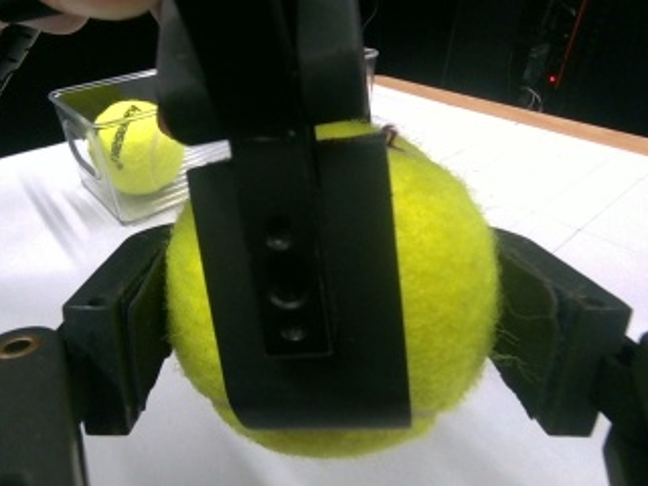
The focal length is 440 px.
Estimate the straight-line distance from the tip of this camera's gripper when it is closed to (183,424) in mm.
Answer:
104

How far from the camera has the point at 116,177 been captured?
0.896ft

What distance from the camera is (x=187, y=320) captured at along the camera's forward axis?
6.4 centimetres

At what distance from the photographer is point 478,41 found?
129.9 centimetres

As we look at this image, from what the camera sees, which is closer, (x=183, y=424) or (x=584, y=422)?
(x=584, y=422)

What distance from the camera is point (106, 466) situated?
15.6cm

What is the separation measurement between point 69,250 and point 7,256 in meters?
0.038

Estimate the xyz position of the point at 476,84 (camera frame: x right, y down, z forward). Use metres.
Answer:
(0.458, -0.481, 1.370)

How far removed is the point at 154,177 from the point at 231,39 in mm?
273

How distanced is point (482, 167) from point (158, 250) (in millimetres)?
327

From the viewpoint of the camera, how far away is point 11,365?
5.8cm

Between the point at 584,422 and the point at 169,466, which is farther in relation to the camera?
the point at 169,466

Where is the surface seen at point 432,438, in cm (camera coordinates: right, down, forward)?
(4.1, 7.4, 17.1)

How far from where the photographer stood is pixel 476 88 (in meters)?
1.378

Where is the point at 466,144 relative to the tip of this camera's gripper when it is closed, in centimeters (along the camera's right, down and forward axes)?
(12.5, -9.3, 28.5)

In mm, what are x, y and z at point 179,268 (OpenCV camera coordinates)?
(-22, 4, 64)

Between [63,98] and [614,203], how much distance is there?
39.1 centimetres

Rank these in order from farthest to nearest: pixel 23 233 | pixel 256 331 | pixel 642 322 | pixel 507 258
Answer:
pixel 23 233 → pixel 642 322 → pixel 507 258 → pixel 256 331

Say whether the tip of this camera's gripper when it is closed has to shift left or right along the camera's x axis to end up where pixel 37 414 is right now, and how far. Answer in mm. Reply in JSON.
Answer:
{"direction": "left", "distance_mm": 34}

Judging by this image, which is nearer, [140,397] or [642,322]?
[140,397]

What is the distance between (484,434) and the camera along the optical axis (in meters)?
0.173

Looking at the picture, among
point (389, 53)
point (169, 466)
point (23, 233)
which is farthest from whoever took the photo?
point (389, 53)

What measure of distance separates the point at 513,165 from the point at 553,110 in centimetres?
155.6

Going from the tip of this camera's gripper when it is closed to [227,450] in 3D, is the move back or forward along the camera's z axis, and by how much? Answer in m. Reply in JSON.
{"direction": "forward", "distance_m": 0.051}

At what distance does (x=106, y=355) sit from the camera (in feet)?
0.211

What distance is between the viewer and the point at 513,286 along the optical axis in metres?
0.079

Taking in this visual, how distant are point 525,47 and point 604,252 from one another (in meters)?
1.616
